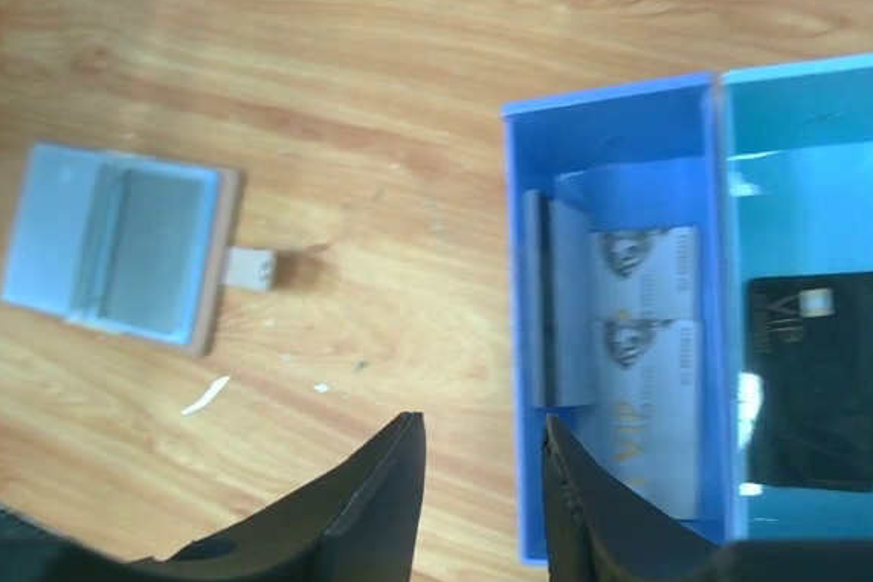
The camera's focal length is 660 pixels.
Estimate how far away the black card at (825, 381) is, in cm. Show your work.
Physical size ≈ 8.8 cm
Edges: (822, 275), (828, 487)
Size in the image = √((828 - 822)² + (487 - 275)²) = 212 px
Distance from the camera = focal length × physical size / size in the image = 660 × 8.8 / 212 = 27.4 cm
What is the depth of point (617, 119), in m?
0.25
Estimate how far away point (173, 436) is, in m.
0.37
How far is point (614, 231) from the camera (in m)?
0.30
